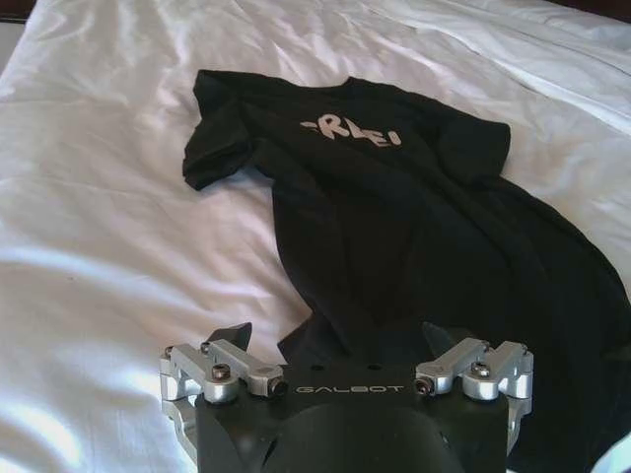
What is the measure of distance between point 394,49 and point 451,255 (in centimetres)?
79.9

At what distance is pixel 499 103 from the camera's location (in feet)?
2.56

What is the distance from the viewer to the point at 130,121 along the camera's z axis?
509 mm

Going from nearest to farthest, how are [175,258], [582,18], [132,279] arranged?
[132,279], [175,258], [582,18]

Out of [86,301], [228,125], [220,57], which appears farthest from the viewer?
[220,57]

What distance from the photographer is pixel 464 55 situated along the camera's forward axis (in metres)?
1.01

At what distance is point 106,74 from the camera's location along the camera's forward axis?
0.59 metres

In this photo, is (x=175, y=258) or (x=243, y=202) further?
(x=243, y=202)

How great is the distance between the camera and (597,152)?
2.156 ft

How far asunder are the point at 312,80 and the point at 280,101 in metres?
0.16

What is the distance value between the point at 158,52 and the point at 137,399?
658 millimetres

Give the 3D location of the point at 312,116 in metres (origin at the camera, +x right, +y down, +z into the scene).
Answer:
(-0.006, -0.186, 0.576)

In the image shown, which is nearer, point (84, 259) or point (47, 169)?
point (84, 259)

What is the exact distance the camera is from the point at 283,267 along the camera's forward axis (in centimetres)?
35.9

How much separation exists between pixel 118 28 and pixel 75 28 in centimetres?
8.0

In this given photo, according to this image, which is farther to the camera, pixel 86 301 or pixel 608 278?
pixel 608 278

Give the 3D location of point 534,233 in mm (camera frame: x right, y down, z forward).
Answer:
(259, -10, 456)

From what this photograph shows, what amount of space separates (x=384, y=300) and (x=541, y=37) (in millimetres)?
1106

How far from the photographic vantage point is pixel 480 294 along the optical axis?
1.207 feet

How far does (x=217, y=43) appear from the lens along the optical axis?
30.37 inches

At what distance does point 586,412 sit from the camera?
1.002 ft

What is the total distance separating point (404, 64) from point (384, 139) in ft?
1.36

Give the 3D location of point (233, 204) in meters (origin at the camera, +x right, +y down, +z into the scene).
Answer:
(-0.088, -0.040, 0.413)
